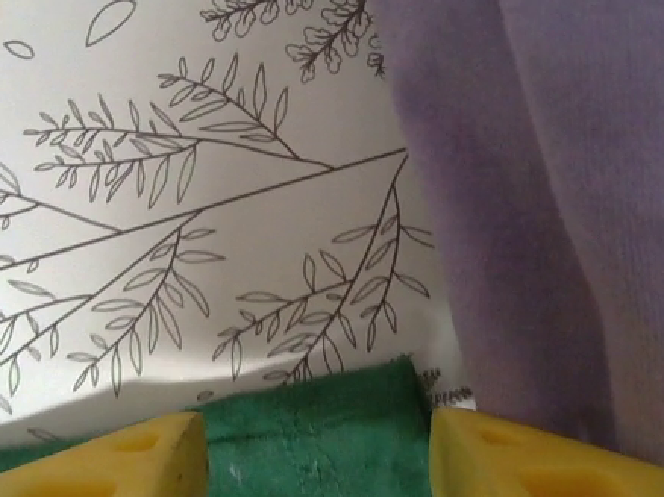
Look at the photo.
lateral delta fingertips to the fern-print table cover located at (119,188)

About 1.4 inches left, I think.

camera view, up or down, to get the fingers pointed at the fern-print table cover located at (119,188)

Looks like up.

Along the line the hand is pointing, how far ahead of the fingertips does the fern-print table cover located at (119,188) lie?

1.1 inches from the fingertips.

